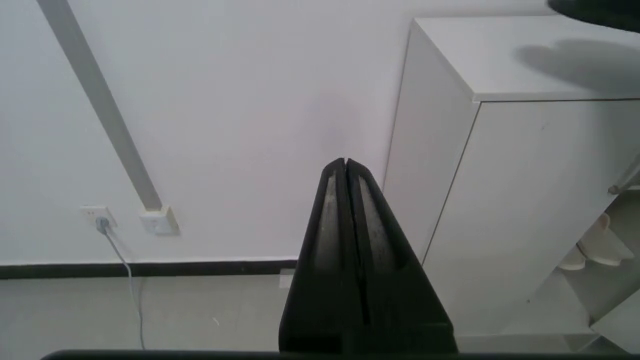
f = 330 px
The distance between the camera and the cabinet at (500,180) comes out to 19 in.
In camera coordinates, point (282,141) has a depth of 32 in.
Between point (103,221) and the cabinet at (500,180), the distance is 41 in.
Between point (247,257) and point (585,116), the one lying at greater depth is point (247,257).
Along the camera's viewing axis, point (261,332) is 41 in out.
